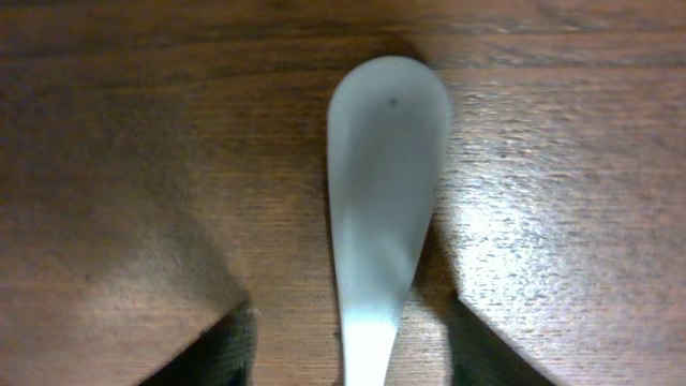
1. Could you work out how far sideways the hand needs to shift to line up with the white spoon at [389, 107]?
0.009 m to the right
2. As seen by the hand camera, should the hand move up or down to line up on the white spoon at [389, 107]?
up
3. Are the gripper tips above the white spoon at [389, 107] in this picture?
no
